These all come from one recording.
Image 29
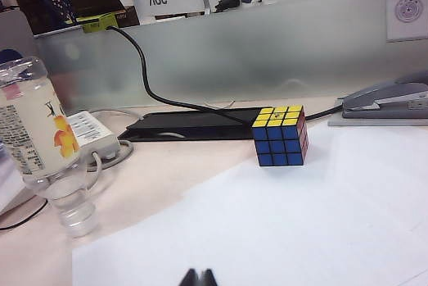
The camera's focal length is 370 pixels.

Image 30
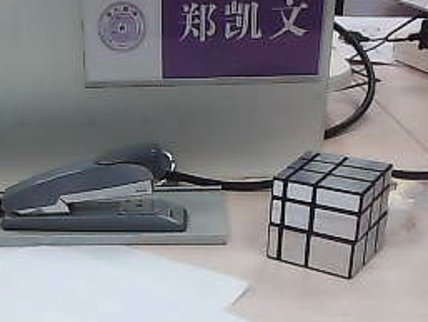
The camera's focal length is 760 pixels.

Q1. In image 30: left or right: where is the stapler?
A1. left

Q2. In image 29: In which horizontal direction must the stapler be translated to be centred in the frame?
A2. left

